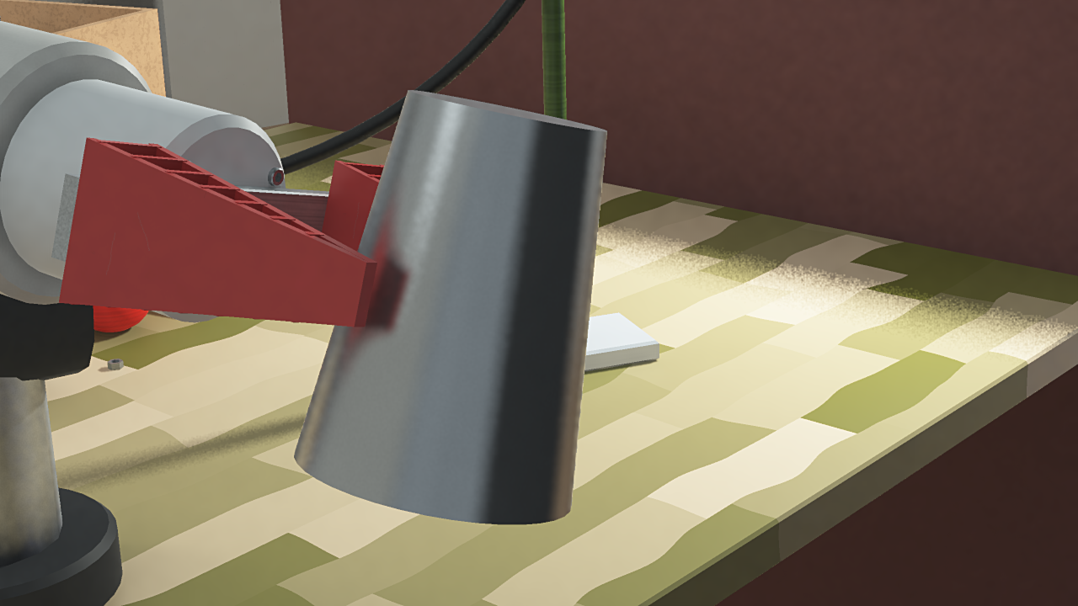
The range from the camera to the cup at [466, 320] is 38 cm.
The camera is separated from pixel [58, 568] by 88 cm.
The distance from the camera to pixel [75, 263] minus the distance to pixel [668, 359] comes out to -84 cm.
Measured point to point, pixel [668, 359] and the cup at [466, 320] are 87 cm apart.
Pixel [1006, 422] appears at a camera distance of 147 cm.
